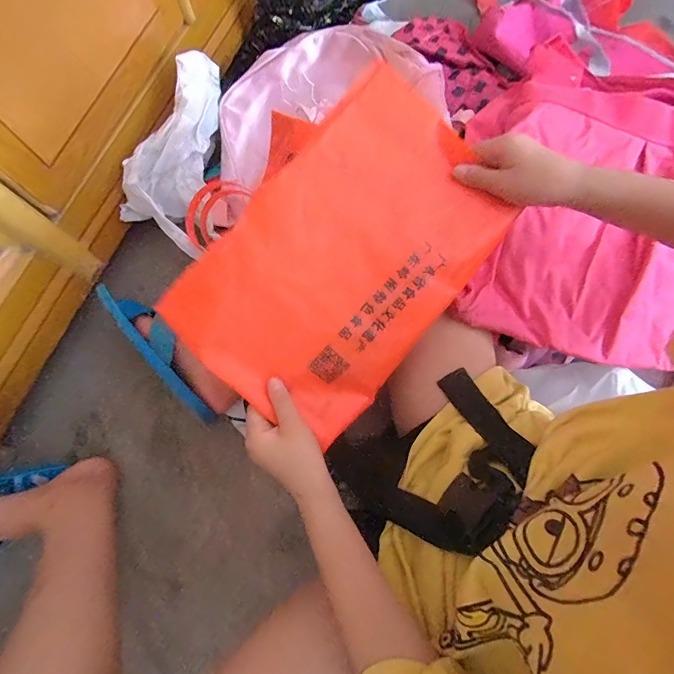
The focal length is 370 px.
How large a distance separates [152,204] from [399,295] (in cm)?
36.3

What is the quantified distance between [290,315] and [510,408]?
0.239m

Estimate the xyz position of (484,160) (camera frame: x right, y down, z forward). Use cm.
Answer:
(13.1, -15.6, 33.1)

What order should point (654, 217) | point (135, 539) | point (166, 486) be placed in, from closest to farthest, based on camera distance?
point (654, 217)
point (135, 539)
point (166, 486)

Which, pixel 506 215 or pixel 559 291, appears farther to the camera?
pixel 559 291

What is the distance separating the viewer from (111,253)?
0.516 meters

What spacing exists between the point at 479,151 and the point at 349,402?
9.96 inches

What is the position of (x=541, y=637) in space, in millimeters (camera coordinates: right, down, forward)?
(103, 150, 185)

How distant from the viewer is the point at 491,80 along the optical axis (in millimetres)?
504

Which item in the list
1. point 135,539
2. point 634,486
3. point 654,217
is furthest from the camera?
point 135,539

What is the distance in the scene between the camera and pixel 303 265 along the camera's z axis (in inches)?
13.09

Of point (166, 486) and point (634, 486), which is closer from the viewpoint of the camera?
point (634, 486)

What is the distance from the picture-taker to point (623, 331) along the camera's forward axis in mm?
420

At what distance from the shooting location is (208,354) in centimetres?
32.7

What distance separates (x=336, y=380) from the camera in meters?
0.341

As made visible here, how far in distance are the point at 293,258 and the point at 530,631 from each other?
297 mm

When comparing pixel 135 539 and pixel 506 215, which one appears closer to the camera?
pixel 506 215

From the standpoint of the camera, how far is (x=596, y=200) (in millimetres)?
308

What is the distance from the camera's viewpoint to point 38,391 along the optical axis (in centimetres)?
52.1

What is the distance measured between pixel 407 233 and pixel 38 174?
1.287 feet

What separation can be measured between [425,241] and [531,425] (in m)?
0.206

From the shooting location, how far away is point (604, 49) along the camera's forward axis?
0.586 metres

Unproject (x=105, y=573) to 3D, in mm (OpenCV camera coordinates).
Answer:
(-235, 239, 369)
